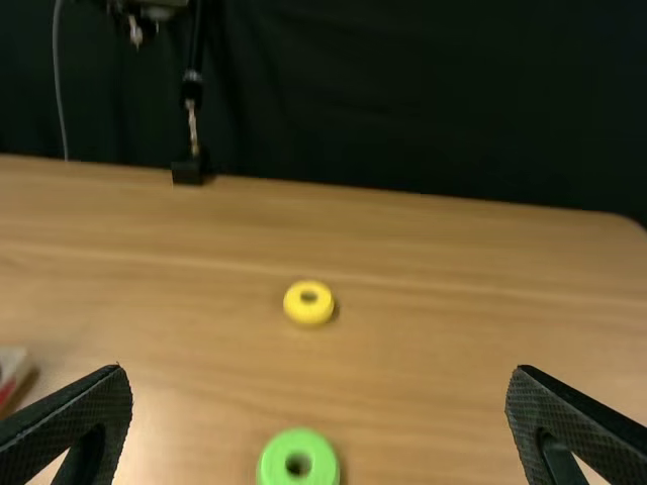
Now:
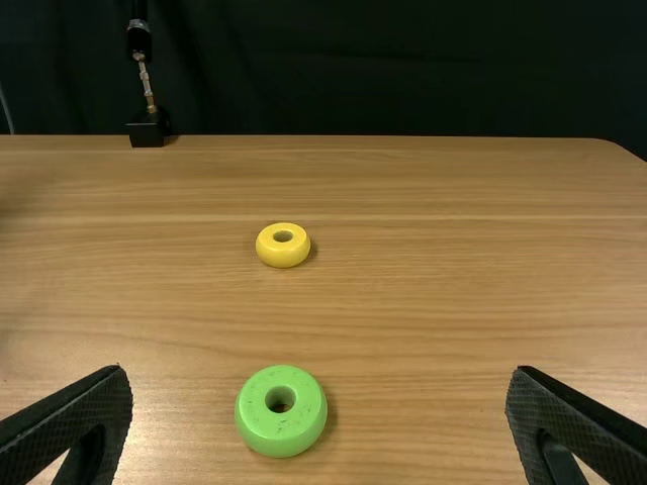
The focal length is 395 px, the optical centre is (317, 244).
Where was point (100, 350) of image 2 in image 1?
[137, 393]
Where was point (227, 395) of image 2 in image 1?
[249, 452]
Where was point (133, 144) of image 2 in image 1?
[175, 181]
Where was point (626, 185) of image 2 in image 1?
[642, 269]
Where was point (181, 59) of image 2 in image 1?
[226, 104]
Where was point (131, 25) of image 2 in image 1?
[187, 77]
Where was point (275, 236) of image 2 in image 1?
[301, 295]
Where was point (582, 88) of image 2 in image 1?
[606, 164]
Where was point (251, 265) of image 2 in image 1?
[277, 320]
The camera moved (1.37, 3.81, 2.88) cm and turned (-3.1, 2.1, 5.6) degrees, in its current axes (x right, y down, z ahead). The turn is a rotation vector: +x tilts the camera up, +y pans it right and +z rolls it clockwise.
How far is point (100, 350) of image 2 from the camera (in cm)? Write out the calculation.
In image 1: (137, 393)
Lens distortion: small
Corrected for the turn = (137, 393) rotated by (3.1, -2.1, -5.6) degrees = (137, 389)
Shift in y = 389 - 350 = 39 px
Pixels from centre = 389 - 244 = 145 px
Depth = (focal length × move down - pixels from centre × move ahead) / shift = (395 × 3.81 - 145 × 2.88) / 39 = (1504.95 - 417.6) / 39 = 1087.35 / 39 = 27.9 cm
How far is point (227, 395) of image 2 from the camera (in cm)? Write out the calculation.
In image 1: (249, 452)
Lens distortion: small
Corrected for the turn = (249, 452) rotated by (3.1, -2.1, -5.6) degrees = (255, 433)
Shift in y = 433 - 395 = 38 px
Pixels from centre = 433 - 244 = 189 px
Depth = (focal length × move down - pixels from centre × move ahead) / shift = (395 × 3.81 - 189 × 2.88) / 38 = (1504.95 - 544.32) / 38 = 960.63 / 38 = 25.3 cm
